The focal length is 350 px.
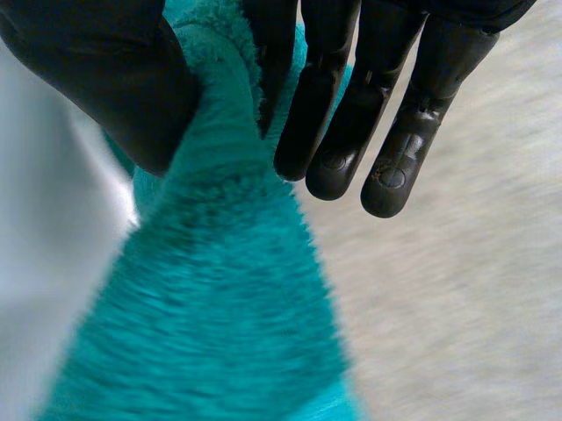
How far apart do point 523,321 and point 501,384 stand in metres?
0.093

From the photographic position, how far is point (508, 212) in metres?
0.507

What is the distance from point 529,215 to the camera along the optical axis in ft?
1.642

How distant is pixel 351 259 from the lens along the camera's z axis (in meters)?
0.546

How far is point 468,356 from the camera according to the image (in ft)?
1.607

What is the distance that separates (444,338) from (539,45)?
476mm

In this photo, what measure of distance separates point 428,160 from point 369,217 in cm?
13.2

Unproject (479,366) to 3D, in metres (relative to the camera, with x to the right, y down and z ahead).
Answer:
(0.285, 0.225, 0.485)

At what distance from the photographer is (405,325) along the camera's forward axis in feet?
1.687

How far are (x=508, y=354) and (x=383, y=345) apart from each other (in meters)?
0.169

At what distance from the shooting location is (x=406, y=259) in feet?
1.733

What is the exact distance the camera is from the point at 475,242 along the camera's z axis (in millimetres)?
511

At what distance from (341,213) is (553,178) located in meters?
0.311

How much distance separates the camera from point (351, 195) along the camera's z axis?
560mm

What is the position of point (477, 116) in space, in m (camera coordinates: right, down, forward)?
(0.312, -0.144, 0.538)

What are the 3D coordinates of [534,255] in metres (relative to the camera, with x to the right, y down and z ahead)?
(0.367, 0.069, 0.491)

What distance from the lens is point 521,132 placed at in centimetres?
52.1
